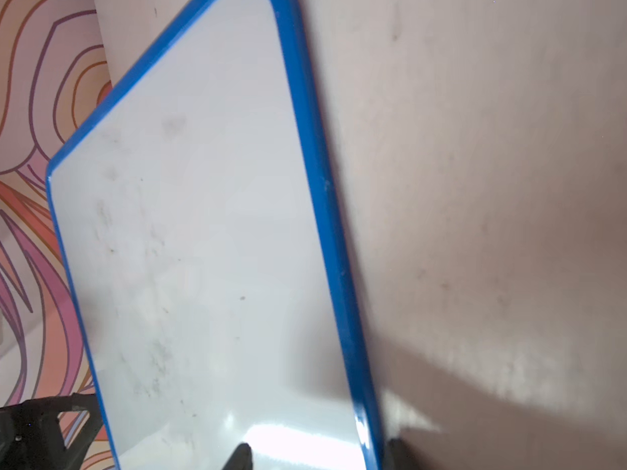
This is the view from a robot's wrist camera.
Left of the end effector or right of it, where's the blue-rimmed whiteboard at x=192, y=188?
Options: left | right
left
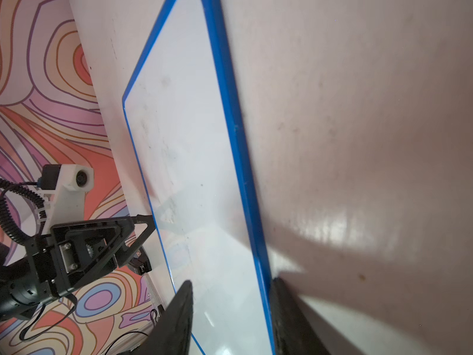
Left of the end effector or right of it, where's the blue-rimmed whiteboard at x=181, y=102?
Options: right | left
left
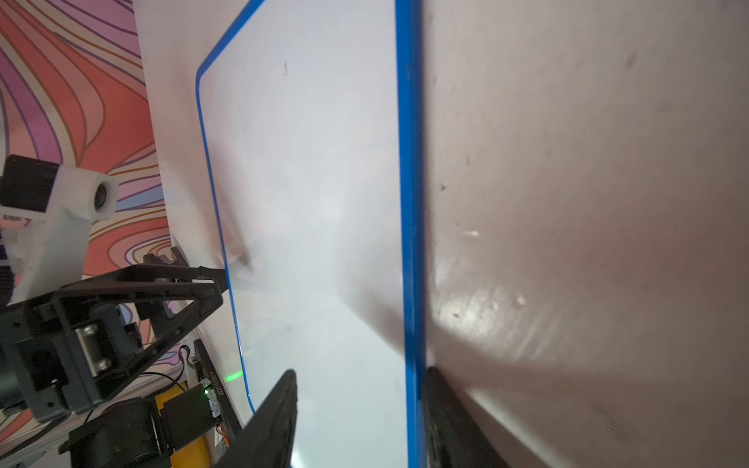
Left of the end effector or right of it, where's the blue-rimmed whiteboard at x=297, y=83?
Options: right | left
left
